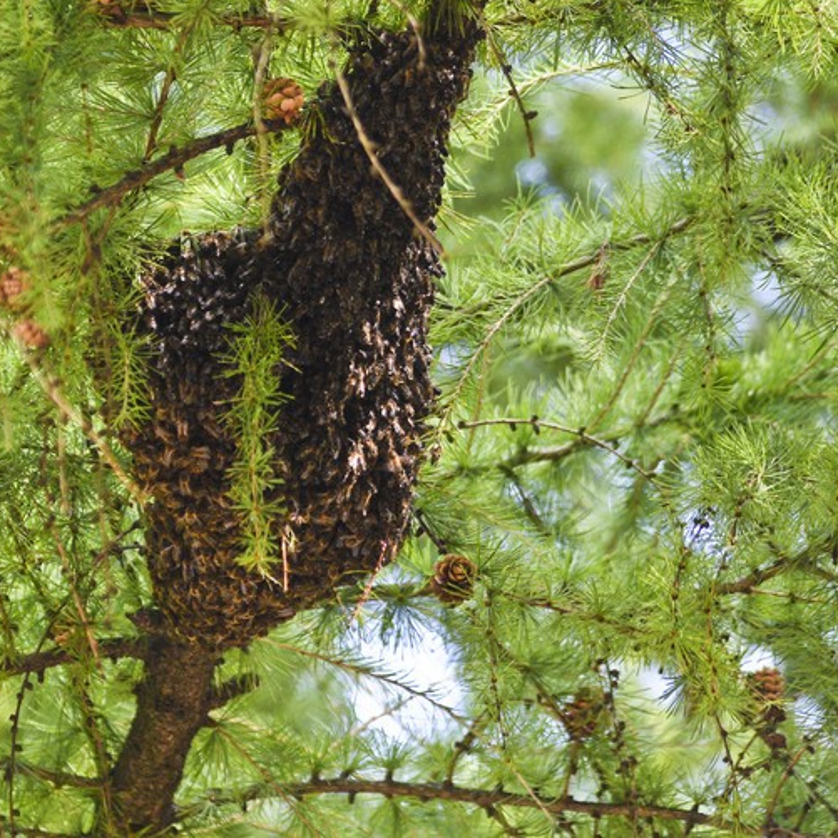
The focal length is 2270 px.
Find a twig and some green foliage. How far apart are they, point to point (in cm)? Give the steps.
Twig: pixel (467, 798), depth ≈ 124.3 cm
Green foliage: pixel (258, 430), depth ≈ 100.6 cm
Gap in the image plane ≈ 23.6 cm
Depth gap = 124.3 - 100.6 = 23.7 cm
Straight-line distance = √(gap in the image plane² + depth gap²) = √(23.6² + 23.7²) = 33.4 cm
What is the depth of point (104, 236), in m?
1.009
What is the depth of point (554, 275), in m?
1.326
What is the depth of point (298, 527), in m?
1.040
